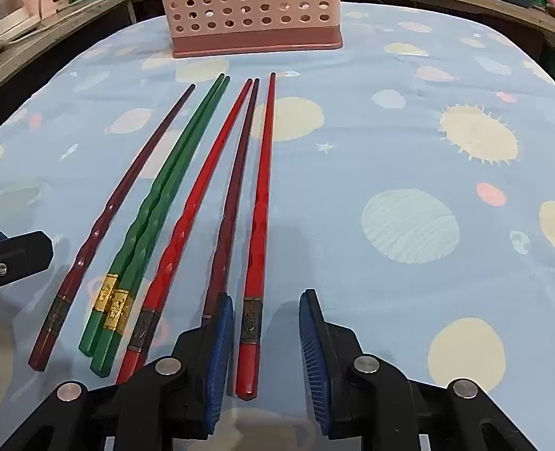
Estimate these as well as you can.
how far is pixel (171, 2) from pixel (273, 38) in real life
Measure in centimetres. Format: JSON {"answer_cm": 11.6}
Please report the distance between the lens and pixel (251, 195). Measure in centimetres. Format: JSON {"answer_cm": 17.3}
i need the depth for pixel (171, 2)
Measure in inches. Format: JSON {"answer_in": 10.8}
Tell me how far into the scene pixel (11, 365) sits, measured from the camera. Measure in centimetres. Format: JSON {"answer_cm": 11.5}
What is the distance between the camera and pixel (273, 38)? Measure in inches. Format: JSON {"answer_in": 11.7}
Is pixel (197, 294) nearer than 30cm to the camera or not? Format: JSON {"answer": true}
